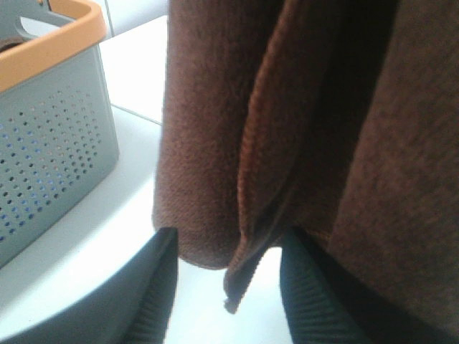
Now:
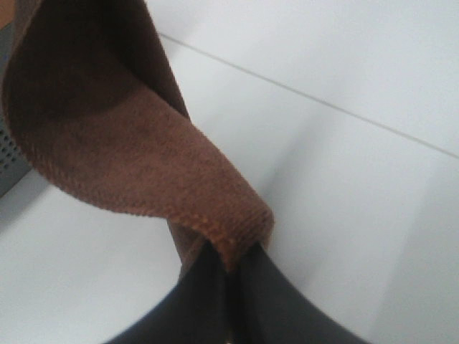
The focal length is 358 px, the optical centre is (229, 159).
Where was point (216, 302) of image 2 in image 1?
on the gripper
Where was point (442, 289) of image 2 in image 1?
out of view
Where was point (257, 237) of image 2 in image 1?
on the gripper
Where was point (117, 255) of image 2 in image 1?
out of view
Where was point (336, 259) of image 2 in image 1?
out of view
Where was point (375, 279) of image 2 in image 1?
out of view
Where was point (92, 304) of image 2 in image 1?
out of view
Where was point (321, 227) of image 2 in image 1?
out of view
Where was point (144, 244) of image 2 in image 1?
out of view
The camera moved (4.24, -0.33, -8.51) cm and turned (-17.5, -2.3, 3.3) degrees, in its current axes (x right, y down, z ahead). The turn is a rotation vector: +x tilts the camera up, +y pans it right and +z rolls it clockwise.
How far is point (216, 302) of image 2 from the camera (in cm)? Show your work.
In image 1: it moves with the camera, so can't triangulate
Depth by eye ~ 7.5 cm
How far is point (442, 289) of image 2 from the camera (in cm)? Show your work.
In image 1: out of view, so can't triangulate
Depth by eye ~ 35.1 cm
